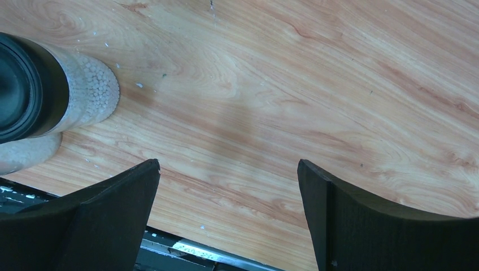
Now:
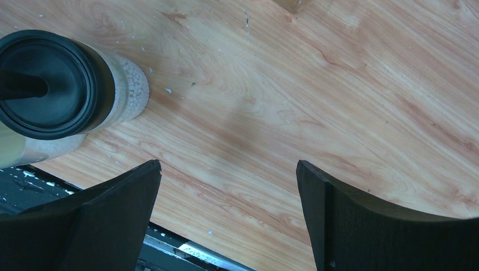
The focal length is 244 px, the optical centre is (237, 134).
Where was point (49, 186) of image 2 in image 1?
[29, 199]
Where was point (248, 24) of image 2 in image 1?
[212, 6]
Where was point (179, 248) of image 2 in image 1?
[173, 246]
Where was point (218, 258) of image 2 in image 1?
[215, 252]
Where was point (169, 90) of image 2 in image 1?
[140, 85]
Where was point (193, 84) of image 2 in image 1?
[164, 75]
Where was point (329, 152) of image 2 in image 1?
[315, 130]
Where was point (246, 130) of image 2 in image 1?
[225, 117]
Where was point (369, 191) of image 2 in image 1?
[361, 165]
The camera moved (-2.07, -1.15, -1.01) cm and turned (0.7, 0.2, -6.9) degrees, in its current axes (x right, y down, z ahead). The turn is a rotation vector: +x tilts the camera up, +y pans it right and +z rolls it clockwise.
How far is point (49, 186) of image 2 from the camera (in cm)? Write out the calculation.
Match in image 1: (29, 199)
Lens distortion: small
Without the rotation = (29, 199) rotated by (-0.7, -0.2, 6.9) degrees = (20, 177)
Disparity in x = 20 − 49 = -29 px
Pixels from centre = 20 − 237 = -217 px
Depth = (focal length × move right − pixels from centre × move ahead) / disparity = (244 × (-2.07) − (-217) × (-1.01)) / (-29) = (-505.08 − 219.17) / (-29) = -724.25 / (-29) = 25.0 cm
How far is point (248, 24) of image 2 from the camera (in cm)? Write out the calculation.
Match in image 1: (212, 6)
Lens distortion: small
Without the rotation = (212, 6) rotated by (-0.7, -0.2, 6.9) degrees = (227, 8)
Disparity in x = 227 − 248 = -21 px
Pixels from centre = 227 − 237 = -10 px
Depth = (focal length × move right − pixels from centre × move ahead) / disparity = (244 × (-2.07) − (-10) × (-1.01)) / (-21) = (-505.08 − 10.1) / (-21) = -515.18 / (-21) = 24.5 cm
